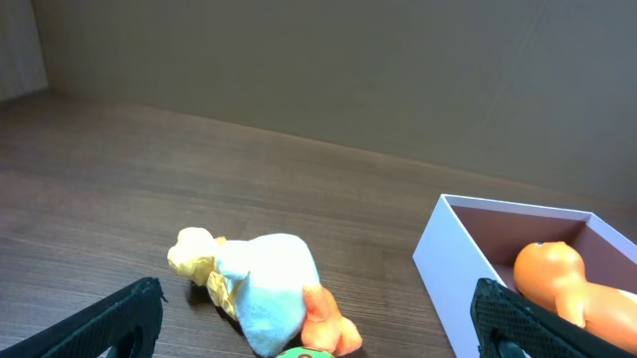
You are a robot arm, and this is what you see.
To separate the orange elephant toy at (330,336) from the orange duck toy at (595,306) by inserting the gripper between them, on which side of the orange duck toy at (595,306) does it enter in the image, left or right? Left
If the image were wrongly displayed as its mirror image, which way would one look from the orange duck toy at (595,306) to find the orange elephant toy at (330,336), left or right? Right
